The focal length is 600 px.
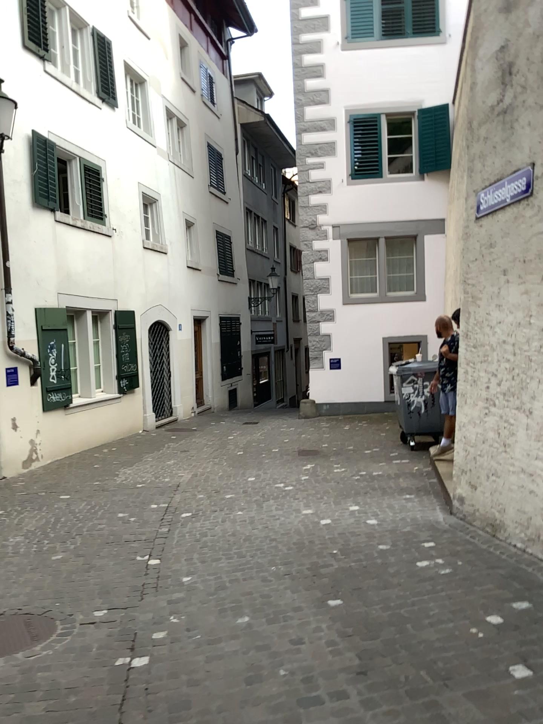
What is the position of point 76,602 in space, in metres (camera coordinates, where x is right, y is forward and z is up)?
(-1.28, 3.96, -1.64)

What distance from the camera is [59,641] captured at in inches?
132

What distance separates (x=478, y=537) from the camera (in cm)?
478

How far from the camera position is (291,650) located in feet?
10.1

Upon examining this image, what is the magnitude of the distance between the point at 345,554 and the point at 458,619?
4.63 ft

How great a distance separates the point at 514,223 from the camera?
4387mm

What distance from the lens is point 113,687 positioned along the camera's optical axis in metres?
2.85

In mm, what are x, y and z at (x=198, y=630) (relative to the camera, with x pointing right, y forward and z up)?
(-412, 3420, -1576)

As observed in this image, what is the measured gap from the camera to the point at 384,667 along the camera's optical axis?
2.82m

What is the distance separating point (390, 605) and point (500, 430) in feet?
5.49

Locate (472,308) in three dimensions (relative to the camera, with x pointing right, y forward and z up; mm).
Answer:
(1633, 4852, 370)

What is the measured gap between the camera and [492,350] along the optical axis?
4.66m

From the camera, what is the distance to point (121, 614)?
375 centimetres

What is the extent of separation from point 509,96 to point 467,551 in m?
3.42

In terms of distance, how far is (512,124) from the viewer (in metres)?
4.47
